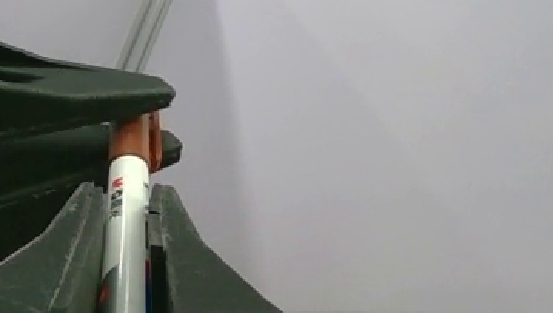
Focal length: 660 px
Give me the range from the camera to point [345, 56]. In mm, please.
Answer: The camera sees point [345, 56] at a depth of 876 millimeters.
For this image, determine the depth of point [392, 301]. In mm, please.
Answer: In camera coordinates, point [392, 301] has a depth of 791 millimeters.
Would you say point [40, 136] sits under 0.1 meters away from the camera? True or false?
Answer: False
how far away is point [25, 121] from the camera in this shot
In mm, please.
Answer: From where the picture was taken, point [25, 121] is about 154 millimeters away.
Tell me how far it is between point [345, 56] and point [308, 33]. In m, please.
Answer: Taking depth into account, point [345, 56] and point [308, 33] are 0.063 meters apart.
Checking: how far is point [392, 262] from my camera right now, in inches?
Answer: Point [392, 262] is at a depth of 31.5 inches.
